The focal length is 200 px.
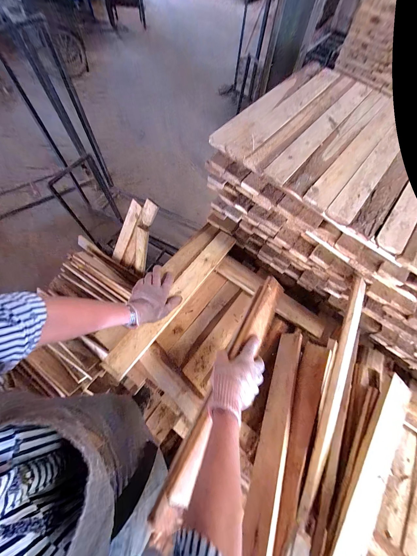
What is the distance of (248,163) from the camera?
0.440 metres

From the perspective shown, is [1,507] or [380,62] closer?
[1,507]

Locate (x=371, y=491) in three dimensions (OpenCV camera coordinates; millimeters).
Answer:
(317, 415, 398)

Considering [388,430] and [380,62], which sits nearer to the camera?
[388,430]

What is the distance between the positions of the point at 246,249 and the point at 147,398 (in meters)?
0.950

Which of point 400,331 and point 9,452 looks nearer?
point 9,452

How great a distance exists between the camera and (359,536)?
369 mm

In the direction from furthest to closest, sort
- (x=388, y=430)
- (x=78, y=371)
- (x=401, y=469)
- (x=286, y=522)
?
(x=78, y=371), (x=401, y=469), (x=388, y=430), (x=286, y=522)

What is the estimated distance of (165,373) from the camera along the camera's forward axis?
52.7cm

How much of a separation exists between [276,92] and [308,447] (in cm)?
83.9

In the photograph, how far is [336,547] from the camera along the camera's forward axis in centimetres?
34.8

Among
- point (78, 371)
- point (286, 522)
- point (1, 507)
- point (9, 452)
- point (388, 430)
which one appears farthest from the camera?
point (78, 371)

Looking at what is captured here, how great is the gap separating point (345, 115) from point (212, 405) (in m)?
0.735

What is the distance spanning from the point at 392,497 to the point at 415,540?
7.1 centimetres

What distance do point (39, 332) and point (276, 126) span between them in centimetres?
62.5

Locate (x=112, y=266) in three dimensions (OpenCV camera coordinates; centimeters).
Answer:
(-54.6, -6.8, 116.6)

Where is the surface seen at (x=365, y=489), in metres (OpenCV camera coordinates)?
(0.302, 0.408, 0.395)

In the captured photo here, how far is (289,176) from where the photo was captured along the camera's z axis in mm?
428

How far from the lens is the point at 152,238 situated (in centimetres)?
277.8

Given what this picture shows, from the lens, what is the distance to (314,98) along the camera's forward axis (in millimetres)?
536

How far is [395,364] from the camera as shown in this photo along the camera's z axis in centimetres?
64.3

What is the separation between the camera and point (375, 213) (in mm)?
408

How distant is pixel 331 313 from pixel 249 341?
38.1cm
